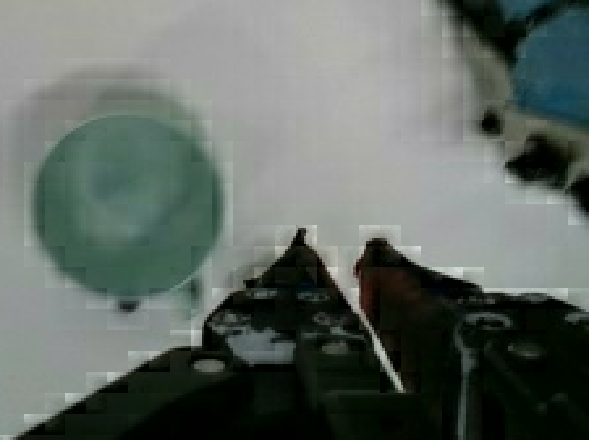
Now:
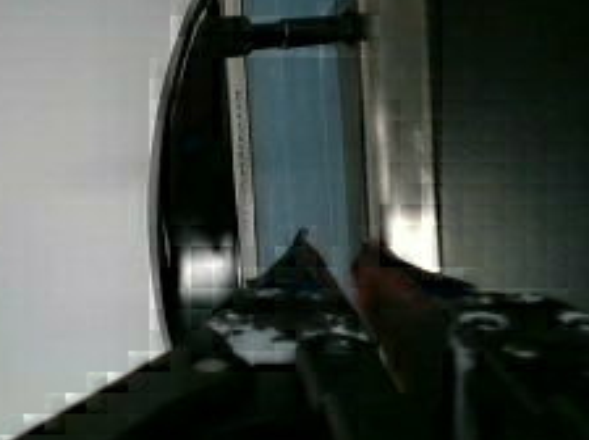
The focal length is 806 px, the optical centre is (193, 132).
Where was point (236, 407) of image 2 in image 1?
on the gripper
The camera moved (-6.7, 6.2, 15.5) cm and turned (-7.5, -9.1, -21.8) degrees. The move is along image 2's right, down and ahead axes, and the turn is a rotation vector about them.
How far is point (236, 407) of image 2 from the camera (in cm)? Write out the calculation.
Match in image 1: it moves with the camera, so can't triangulate
Estimated depth ≈ 10.3 cm
